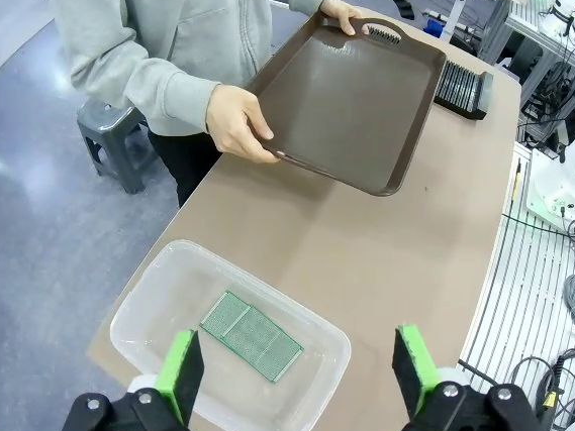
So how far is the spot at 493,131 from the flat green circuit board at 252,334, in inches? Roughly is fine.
30
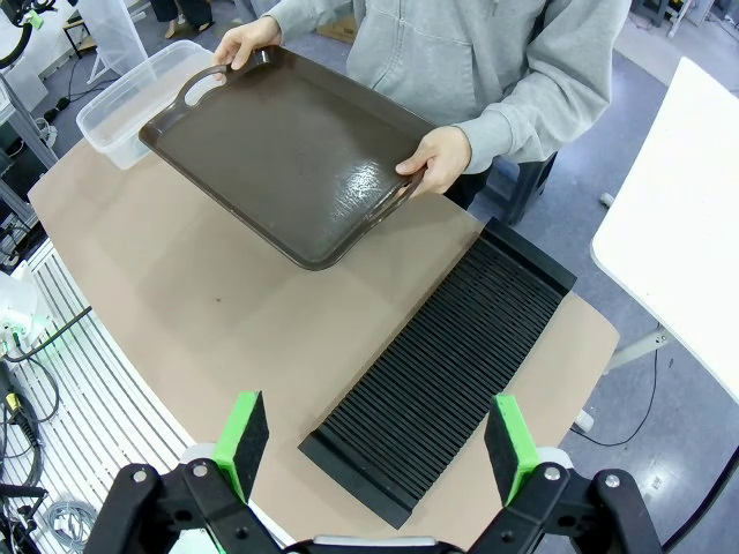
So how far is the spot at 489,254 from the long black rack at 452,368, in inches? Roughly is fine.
8
